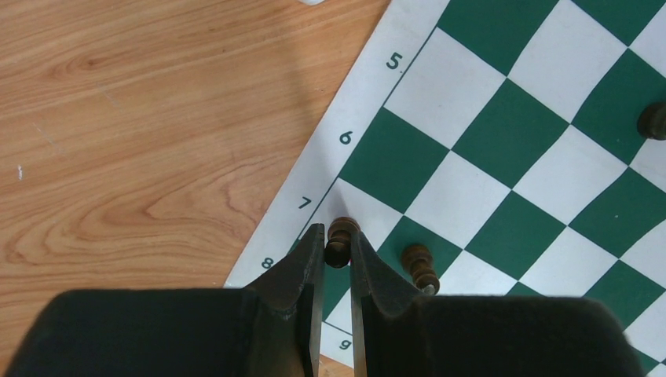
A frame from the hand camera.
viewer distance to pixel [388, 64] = 5.5 inches
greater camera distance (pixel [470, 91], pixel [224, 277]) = pixel [224, 277]
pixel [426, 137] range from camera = 6.0 inches
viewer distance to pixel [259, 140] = 5.9 inches
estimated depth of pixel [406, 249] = 6.7 inches
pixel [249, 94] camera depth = 5.7 inches
